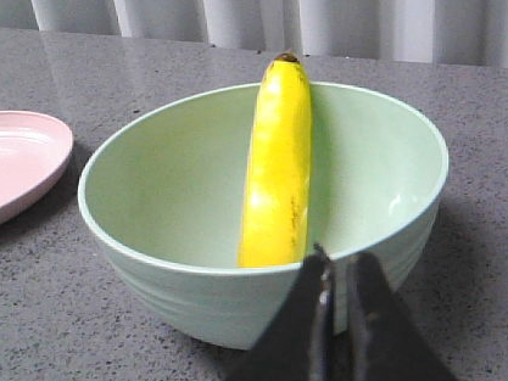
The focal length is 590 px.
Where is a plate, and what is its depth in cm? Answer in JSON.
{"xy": [4, 158], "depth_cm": 52.4}
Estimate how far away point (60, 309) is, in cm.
35.9
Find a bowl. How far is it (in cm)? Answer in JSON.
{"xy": [161, 188], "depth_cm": 37.1}
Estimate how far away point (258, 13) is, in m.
0.77
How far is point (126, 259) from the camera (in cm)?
25.7
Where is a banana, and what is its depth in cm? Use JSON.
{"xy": [274, 218], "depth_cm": 34.5}
